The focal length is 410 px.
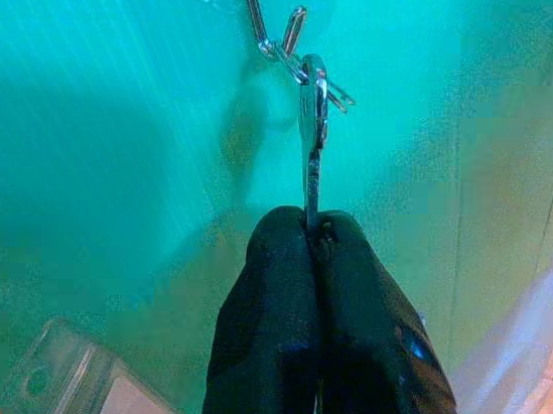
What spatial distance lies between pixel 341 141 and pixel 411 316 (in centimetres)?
6.4

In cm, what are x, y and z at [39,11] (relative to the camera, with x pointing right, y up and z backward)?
(-3.9, 3.2, -6.6)

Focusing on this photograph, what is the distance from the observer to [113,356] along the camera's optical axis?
0.101 metres

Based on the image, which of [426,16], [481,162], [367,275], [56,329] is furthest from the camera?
[481,162]

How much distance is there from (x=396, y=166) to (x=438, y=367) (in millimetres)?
85

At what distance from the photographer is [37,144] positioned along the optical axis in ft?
0.241

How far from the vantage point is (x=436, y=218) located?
0.560 feet

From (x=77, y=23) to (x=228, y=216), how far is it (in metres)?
0.055

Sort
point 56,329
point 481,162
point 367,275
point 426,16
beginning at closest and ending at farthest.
point 367,275 < point 56,329 < point 426,16 < point 481,162

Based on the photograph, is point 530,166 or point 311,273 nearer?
point 311,273

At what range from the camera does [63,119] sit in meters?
0.074

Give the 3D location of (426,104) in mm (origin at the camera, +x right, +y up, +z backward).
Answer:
(49, 34, -134)

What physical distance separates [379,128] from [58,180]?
8.9cm

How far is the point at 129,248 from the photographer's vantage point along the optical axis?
0.303 feet

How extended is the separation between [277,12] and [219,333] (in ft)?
0.224

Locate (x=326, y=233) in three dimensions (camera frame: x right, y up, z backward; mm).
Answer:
(10, -5, -85)

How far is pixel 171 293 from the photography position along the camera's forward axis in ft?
0.343

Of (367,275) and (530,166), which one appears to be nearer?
(367,275)

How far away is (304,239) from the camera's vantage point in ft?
0.280

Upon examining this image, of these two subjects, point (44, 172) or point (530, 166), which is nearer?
point (44, 172)

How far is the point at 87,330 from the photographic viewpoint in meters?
0.094

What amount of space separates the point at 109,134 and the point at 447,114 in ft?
0.377

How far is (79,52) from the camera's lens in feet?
0.235
